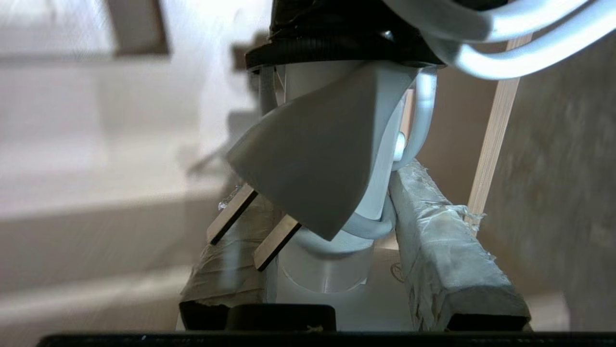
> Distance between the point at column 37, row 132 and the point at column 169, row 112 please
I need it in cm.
That's roughly 10.8 cm.
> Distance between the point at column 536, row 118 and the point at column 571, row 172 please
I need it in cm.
That's roughly 5.7 cm.
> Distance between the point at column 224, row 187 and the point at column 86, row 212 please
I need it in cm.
That's roughly 12.9 cm.
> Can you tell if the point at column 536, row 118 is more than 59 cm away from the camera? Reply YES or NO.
NO.
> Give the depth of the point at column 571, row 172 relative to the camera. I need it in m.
The camera is 0.260 m from the point at column 571, row 172.
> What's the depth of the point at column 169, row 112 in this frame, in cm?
Depth: 27.3 cm.
